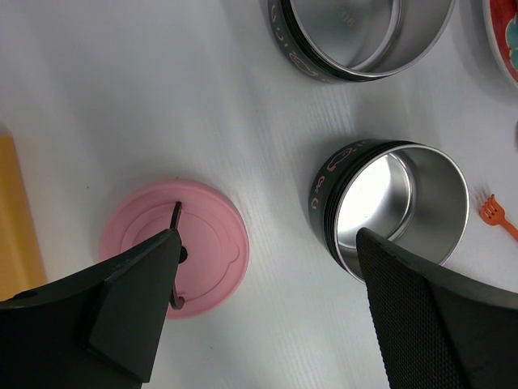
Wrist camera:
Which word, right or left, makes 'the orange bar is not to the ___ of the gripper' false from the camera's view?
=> Left
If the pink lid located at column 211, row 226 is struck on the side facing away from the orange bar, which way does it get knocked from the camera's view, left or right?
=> Left
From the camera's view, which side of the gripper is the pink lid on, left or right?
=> Left
